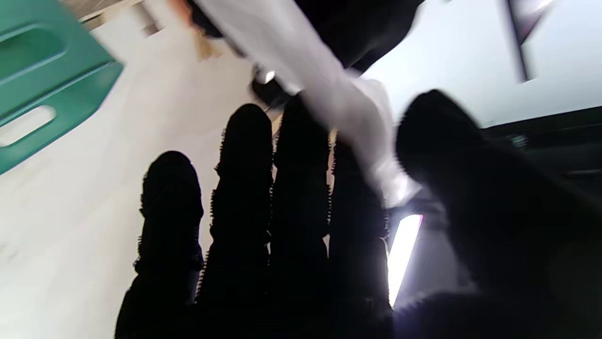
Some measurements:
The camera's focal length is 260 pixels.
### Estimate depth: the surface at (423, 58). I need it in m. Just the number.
1.228

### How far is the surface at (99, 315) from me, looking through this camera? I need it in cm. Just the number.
51.7

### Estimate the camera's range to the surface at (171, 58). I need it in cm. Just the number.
63.2

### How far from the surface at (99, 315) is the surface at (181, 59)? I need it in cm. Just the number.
59.9

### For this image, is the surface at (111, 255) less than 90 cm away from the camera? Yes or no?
Yes

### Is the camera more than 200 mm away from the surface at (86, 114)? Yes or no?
Yes

